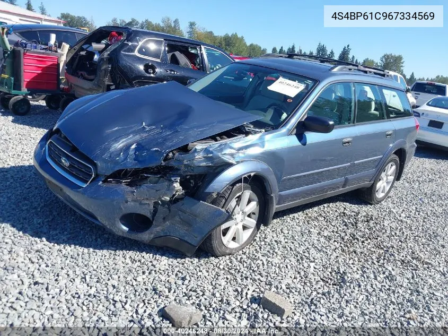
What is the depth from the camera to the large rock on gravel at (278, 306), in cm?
303.3
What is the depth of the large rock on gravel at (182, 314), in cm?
274.8
